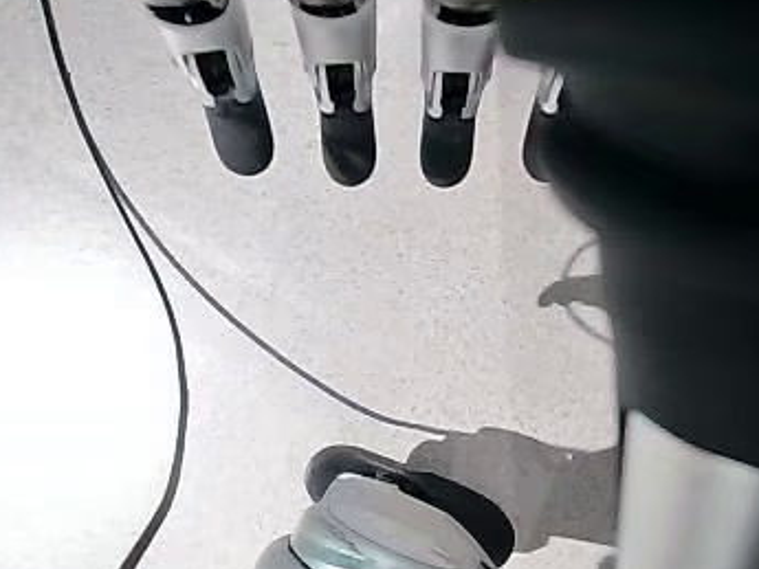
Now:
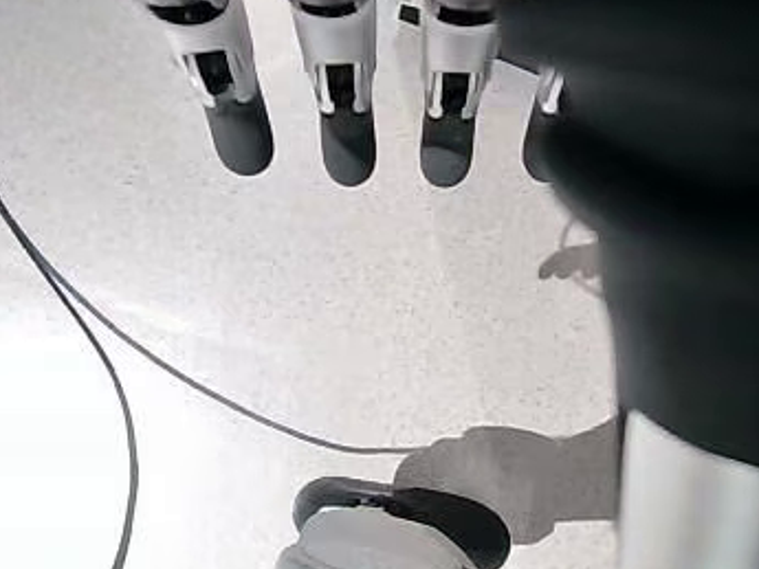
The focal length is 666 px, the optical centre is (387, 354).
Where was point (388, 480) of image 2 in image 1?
[402, 459]
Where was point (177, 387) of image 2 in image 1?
[217, 328]
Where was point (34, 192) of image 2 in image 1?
[113, 108]
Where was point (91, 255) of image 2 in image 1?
[158, 182]
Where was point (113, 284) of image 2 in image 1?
[174, 214]
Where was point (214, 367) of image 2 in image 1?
[257, 316]
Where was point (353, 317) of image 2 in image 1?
[402, 293]
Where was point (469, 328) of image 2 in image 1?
[515, 327]
